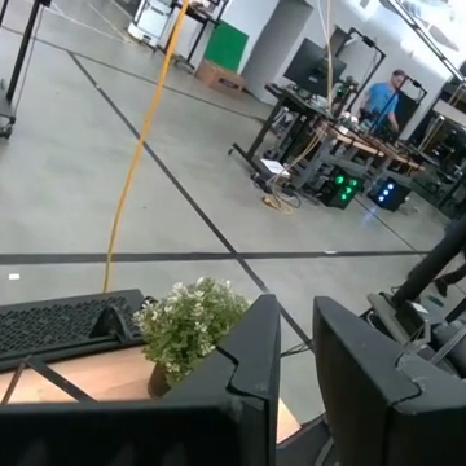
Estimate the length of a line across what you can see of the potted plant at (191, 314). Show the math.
Physical span ≈ 15.4 cm
Edges: (148, 357), (227, 281)
Span in pixels = √((227 − 148)² + (357 − 281)²) = 110 px
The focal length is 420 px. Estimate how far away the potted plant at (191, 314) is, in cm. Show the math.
Depth = focal length × physical span ÷ span in pixels = 420 × 15.4 ÷ 110 = 58.8 cm
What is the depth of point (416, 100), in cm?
522.5
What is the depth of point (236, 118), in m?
6.001
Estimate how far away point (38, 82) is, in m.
3.625
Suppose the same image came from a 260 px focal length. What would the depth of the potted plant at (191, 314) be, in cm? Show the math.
Depth = focal length × physical span ÷ span in pixels = 260 × 15.4 ÷ 110 = 36.4 cm
